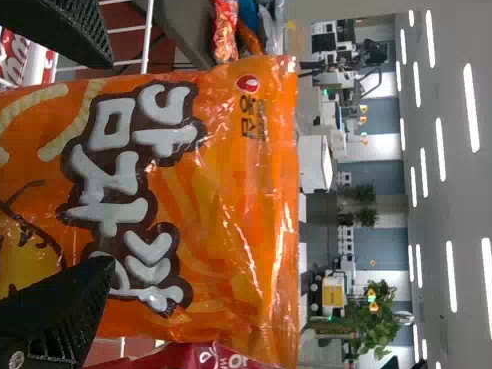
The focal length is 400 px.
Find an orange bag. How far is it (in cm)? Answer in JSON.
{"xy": [165, 173], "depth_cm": 18.5}
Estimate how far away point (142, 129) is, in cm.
19.1
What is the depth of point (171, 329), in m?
0.197
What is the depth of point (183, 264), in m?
0.186
